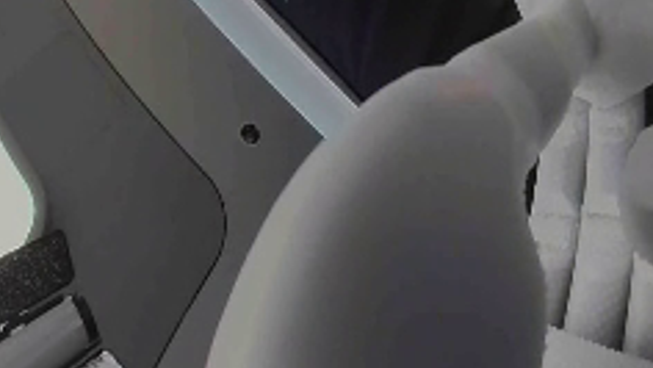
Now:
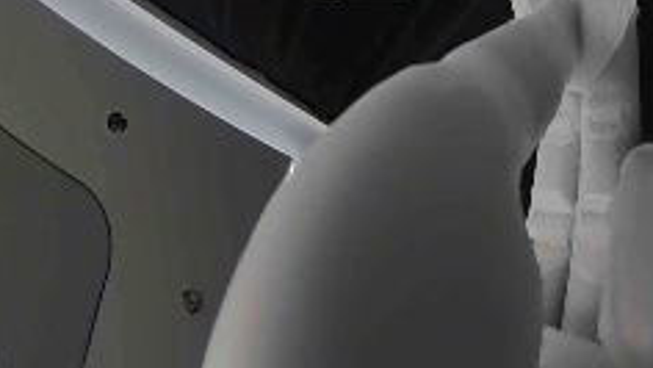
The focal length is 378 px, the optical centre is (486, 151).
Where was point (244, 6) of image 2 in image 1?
[384, 62]
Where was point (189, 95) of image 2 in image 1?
[320, 129]
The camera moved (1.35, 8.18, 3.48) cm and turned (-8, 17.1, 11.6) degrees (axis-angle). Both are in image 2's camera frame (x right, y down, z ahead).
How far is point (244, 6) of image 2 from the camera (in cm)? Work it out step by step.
Same point in image 1: (384, 62)
Lens distortion: too large to triangulate
Depth ≈ 118.6 cm
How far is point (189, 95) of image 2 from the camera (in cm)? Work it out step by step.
Same point in image 1: (320, 129)
Lens distortion: too large to triangulate
Depth ≈ 108.3 cm
